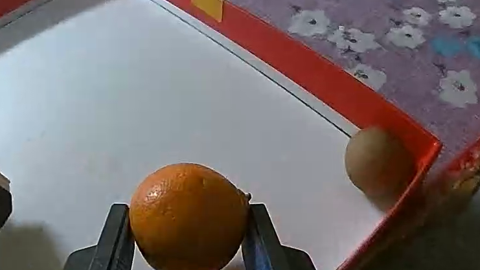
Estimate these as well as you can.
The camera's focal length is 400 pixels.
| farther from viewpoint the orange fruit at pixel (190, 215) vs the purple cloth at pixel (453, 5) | the purple cloth |
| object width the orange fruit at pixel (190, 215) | 3.2 centimeters |
